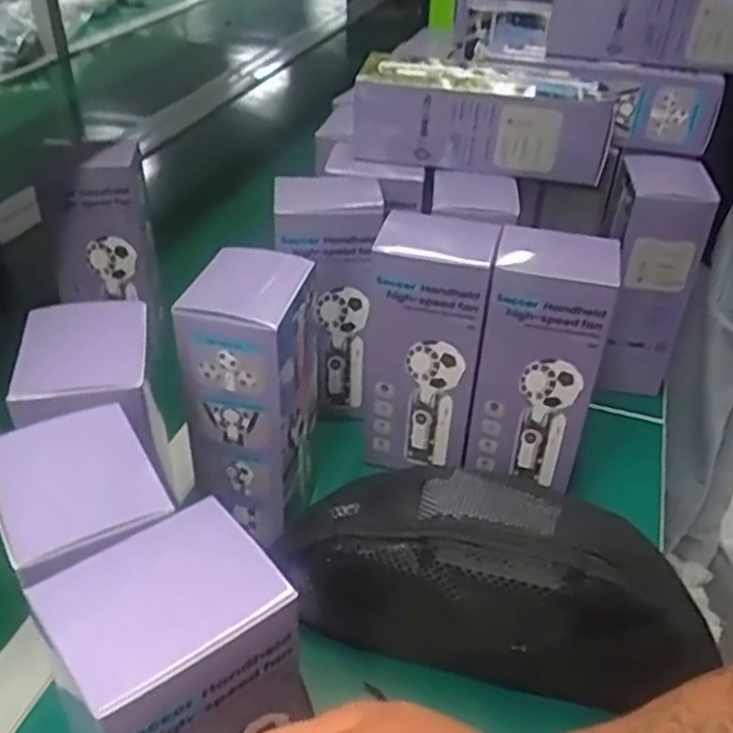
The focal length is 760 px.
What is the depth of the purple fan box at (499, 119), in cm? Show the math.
Edges: (354, 103), (611, 134)
Real span: about 20.4 cm
Span in pixels = sqrt((611 - 354)^2 + (134 - 103)^2) = 259 px
Depth = focal length * real span / span in pixels = 760 * 20.4 / 259 = 59.9 cm
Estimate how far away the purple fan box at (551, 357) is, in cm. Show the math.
Edges: (565, 232), (524, 476)
Real span: about 18.0 cm
Span in pixels = sqrt((565 - 524)^2 + (476 - 232)^2) = 247 px
Depth = focal length * real span / span in pixels = 760 * 18.0 / 247 = 55.4 cm
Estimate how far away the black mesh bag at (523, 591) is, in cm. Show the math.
Edges: (275, 542), (721, 657)
Real span: about 28.7 cm
Span in pixels = sqrt((721 - 275)^2 + (657 - 542)^2) = 461 px
Depth = focal length * real span / span in pixels = 760 * 28.7 / 461 = 47.3 cm
